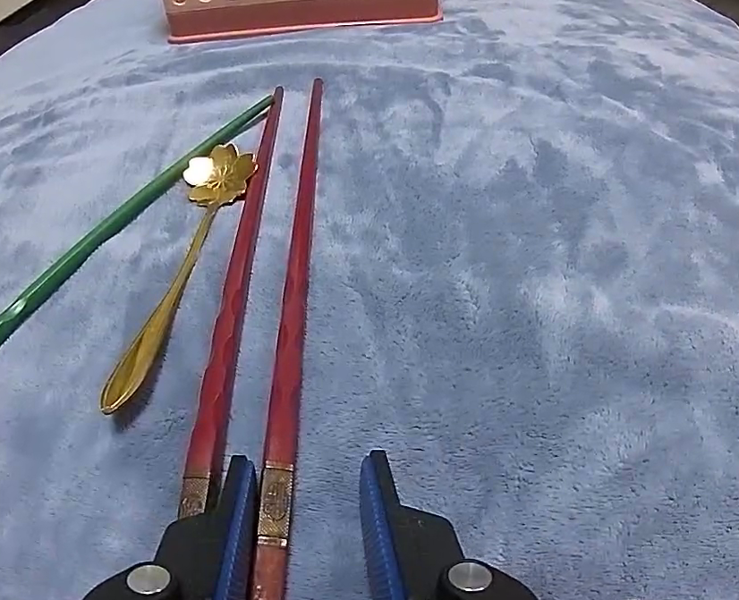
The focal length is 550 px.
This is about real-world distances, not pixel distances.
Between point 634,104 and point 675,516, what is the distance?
202 mm

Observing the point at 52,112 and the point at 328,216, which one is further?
the point at 52,112

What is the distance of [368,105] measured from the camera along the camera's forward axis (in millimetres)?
239

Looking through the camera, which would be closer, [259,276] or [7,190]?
[259,276]

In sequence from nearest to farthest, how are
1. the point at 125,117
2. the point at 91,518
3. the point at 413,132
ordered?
the point at 91,518
the point at 413,132
the point at 125,117

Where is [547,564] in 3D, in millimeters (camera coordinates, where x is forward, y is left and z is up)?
(105, -40, -56)

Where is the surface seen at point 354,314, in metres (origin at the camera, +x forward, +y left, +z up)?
(0.155, 0.004, -0.004)

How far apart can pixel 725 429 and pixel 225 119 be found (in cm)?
22.7

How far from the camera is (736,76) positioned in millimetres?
276

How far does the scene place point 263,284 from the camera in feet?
0.537

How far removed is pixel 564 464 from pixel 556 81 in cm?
20.1

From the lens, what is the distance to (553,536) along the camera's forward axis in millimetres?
109

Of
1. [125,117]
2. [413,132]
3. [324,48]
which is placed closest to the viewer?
[413,132]

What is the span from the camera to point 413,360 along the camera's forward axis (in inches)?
5.65

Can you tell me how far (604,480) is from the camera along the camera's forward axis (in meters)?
0.118

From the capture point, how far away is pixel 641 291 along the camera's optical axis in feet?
0.514

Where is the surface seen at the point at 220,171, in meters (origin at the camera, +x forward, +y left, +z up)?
(0.192, 0.053, 0.047)

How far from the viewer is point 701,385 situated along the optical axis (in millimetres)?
132

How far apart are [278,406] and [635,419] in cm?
9.0

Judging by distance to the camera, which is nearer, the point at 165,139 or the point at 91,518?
the point at 91,518

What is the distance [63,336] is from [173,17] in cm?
26.6

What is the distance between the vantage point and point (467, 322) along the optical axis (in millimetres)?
151

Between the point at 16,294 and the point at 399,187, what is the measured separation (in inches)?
5.56
